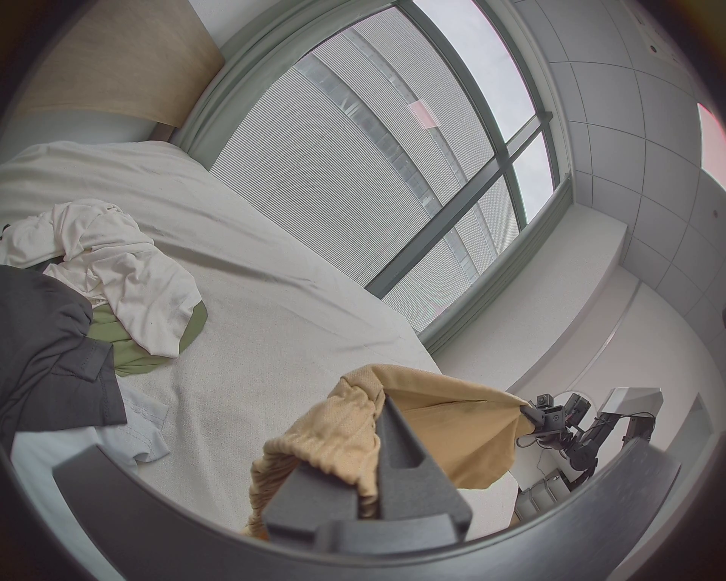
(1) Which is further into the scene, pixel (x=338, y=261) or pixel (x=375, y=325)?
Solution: pixel (x=338, y=261)
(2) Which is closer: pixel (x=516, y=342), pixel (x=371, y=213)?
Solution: pixel (x=371, y=213)
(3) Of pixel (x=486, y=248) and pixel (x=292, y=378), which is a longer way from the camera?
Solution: pixel (x=486, y=248)
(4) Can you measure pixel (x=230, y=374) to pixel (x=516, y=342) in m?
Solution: 2.1 meters
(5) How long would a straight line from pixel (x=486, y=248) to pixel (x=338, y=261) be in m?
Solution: 1.4 meters
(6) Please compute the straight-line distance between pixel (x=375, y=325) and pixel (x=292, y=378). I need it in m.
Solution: 0.6 meters
